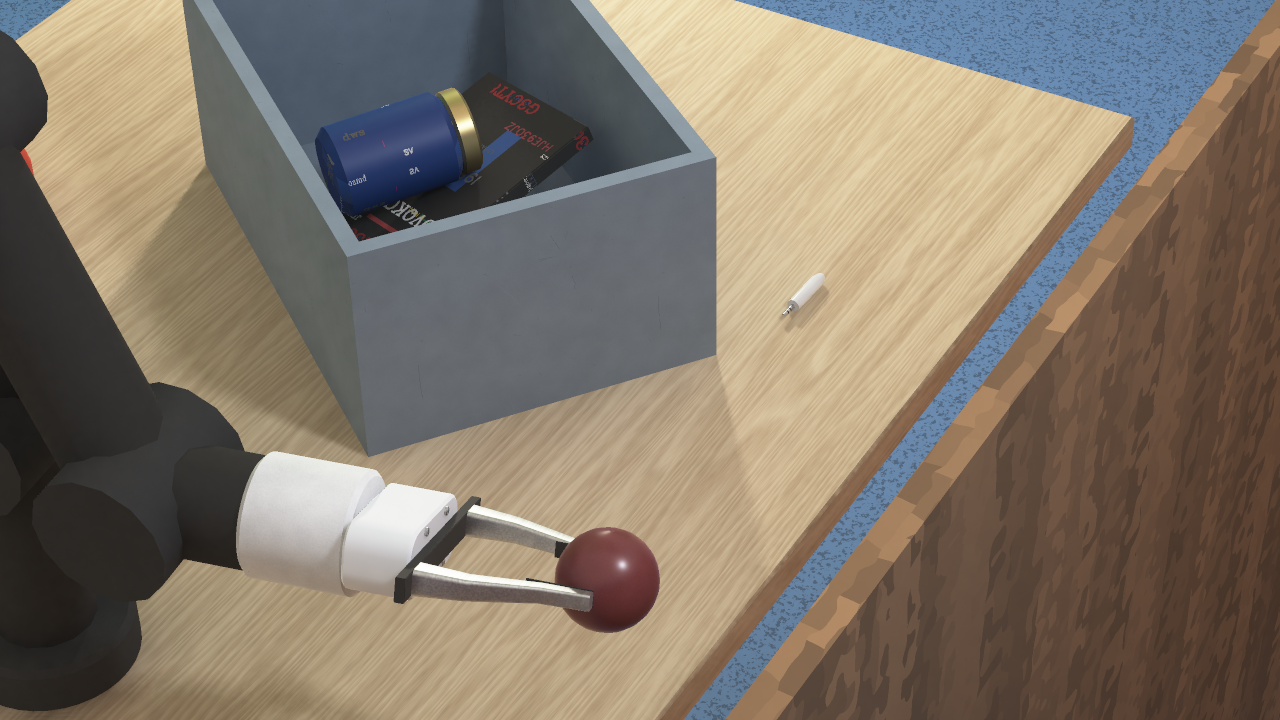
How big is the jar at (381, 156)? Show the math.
Physical span ≈ 11.1 cm
Edges: (323, 176), (475, 125)
Span in the image = √((475 - 323)² + (176 - 125)²) = 160 px
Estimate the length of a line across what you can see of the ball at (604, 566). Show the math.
Physical span ≈ 5.5 cm
Edges: (593, 529), (623, 629)
Span in the image = √((623 - 593)² + (629 - 529)²) = 104 px
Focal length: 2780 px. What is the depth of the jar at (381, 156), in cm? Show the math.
Distance = focal length × physical span / span in the image = 2780 × 11.1 / 160 = 192.9 cm
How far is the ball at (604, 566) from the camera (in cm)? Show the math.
Distance = focal length × physical span / span in the image = 2780 × 5.5 / 104 = 147.0 cm
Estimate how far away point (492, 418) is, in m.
1.906
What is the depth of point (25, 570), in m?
1.655
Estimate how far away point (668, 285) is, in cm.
190.1
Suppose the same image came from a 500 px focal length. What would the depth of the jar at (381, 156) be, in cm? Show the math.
Distance = focal length × physical span / span in the image = 500 × 11.1 / 160 = 34.7 cm
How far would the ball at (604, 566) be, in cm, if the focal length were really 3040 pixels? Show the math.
Distance = focal length × physical span / span in the image = 3040 × 5.5 / 104 = 160.8 cm
